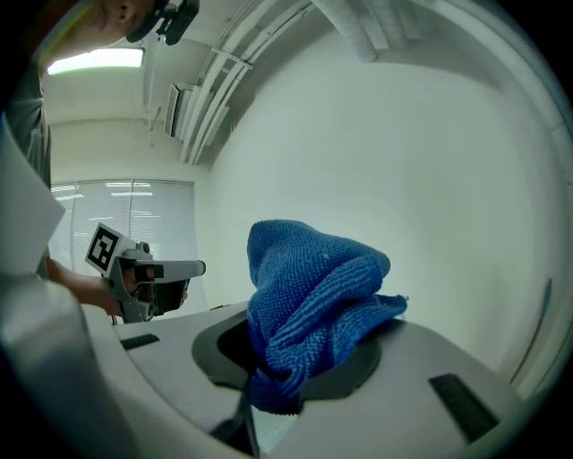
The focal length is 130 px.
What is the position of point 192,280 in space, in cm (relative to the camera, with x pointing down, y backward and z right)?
(83.4, -182.1, -150.4)

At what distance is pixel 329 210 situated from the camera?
0.656m

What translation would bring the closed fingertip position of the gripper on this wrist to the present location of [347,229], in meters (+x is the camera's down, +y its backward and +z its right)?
(-0.047, -0.486, 0.285)

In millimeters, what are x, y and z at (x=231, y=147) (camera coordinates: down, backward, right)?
(-1038, -1526, -723)

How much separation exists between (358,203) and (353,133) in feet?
1.138

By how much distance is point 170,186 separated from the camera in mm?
1784

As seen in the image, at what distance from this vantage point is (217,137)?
2.067 m

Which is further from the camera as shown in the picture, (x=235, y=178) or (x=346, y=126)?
(x=235, y=178)

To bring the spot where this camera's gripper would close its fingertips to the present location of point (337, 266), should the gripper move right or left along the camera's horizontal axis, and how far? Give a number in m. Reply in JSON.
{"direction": "right", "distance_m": 0.030}

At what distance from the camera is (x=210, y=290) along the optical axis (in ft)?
6.267

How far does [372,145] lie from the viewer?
1.588ft

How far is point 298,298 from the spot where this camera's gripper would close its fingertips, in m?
0.058

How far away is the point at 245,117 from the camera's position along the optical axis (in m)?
1.284

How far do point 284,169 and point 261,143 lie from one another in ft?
1.405

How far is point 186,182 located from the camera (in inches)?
77.34

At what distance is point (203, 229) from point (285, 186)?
1838 millimetres

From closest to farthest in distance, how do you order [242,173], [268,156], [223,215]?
[268,156] → [242,173] → [223,215]

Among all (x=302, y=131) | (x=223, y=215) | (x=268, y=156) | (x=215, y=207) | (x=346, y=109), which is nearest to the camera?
(x=346, y=109)

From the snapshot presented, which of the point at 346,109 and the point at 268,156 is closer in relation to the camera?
the point at 346,109

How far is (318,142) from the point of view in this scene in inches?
26.43

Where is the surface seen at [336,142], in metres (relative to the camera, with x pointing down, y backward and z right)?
(-0.437, -0.601, 0.248)

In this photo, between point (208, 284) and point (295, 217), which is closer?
point (295, 217)

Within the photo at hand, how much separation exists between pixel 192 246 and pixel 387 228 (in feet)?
7.984

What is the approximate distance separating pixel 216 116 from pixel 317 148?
1.549 m

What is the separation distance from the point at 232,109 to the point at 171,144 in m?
1.296

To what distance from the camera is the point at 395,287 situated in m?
0.446

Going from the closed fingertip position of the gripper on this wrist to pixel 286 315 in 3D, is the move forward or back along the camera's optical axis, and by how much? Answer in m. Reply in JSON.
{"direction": "back", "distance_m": 0.053}
